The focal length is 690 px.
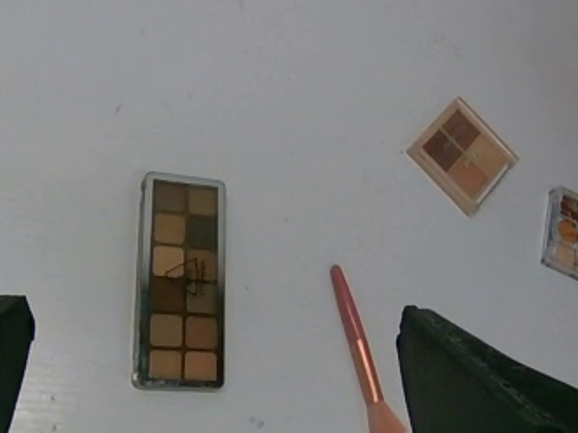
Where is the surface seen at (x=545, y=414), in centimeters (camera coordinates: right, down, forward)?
(3.2, 2.5, 8.9)

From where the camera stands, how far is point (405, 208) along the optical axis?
0.49 metres

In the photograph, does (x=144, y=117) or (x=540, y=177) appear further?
(x=540, y=177)

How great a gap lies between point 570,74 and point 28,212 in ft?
1.51

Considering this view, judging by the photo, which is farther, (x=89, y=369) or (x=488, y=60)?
(x=488, y=60)

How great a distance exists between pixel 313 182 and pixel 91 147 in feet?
0.48

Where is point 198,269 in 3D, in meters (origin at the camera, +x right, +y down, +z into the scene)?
(-0.055, 0.032, 0.408)

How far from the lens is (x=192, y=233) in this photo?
414 millimetres

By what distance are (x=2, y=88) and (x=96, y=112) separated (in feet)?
0.19

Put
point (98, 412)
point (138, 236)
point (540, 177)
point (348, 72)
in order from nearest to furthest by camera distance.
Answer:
point (98, 412) → point (138, 236) → point (348, 72) → point (540, 177)

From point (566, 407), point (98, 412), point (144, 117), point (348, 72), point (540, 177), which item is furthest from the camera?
point (540, 177)

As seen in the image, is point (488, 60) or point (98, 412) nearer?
point (98, 412)

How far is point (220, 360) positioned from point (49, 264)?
0.369 feet

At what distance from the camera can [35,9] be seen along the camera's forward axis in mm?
431

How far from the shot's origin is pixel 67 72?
16.70 inches

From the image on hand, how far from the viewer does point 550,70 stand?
594mm

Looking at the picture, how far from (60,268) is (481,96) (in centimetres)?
35.0

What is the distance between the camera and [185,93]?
17.78 inches

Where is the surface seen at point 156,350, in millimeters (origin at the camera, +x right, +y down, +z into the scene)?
(-75, 76, 382)

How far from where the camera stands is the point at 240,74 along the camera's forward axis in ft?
1.55

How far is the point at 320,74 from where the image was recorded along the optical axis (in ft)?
1.64

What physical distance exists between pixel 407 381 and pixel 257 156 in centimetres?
32.5

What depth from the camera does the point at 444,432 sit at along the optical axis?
12.0 cm
